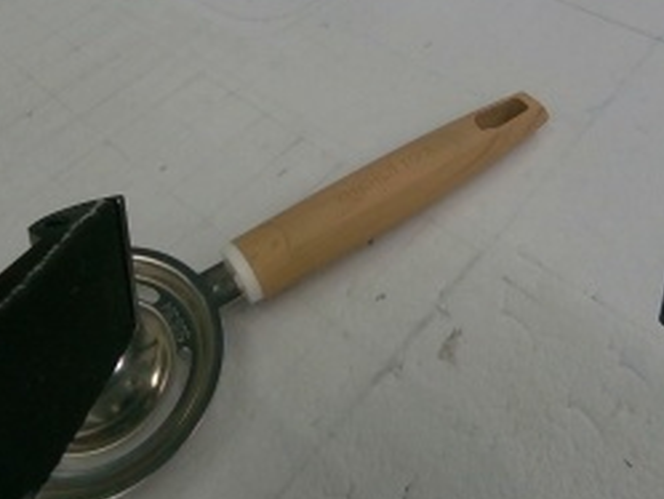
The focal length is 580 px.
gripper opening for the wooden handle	2.0 cm
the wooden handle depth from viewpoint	17.3 cm
